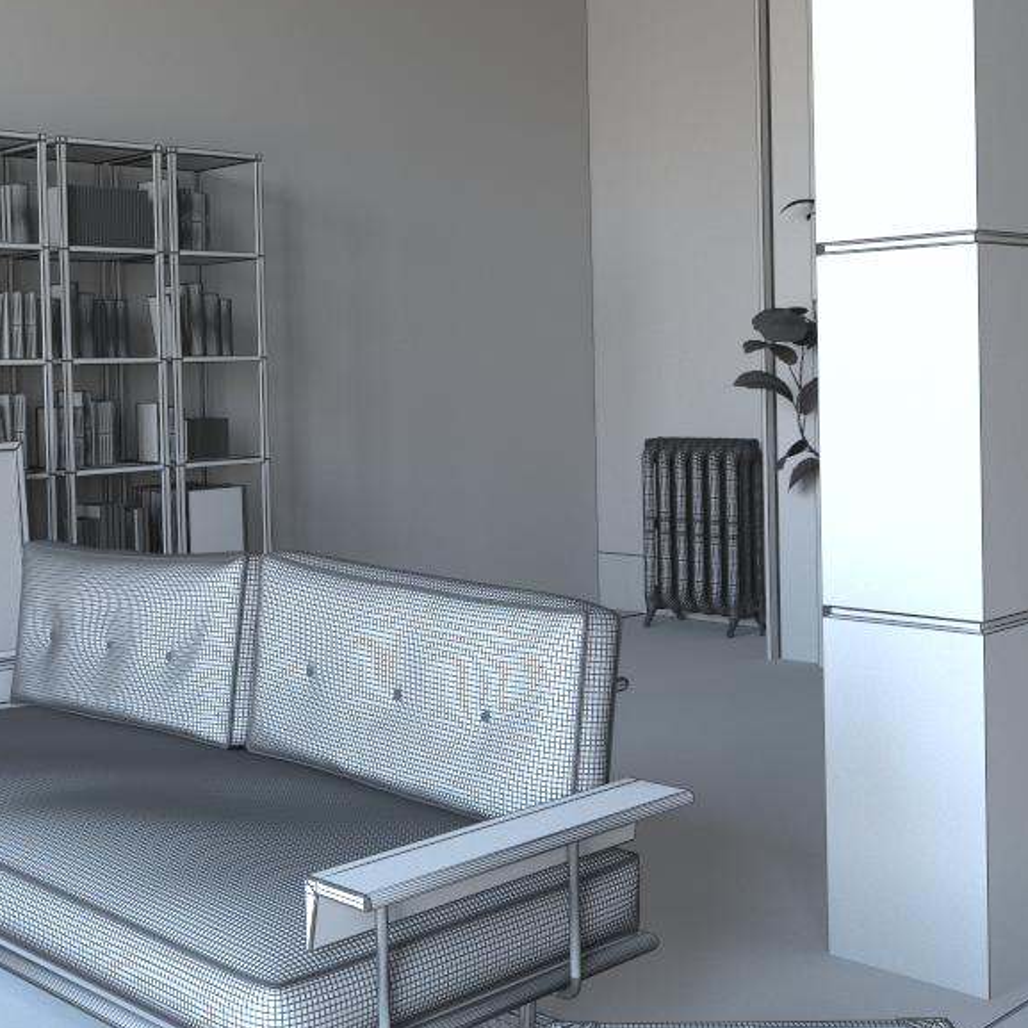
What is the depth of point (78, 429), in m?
6.269
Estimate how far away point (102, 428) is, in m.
6.261
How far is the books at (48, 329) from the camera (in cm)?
619.0
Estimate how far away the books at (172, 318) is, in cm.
644.2
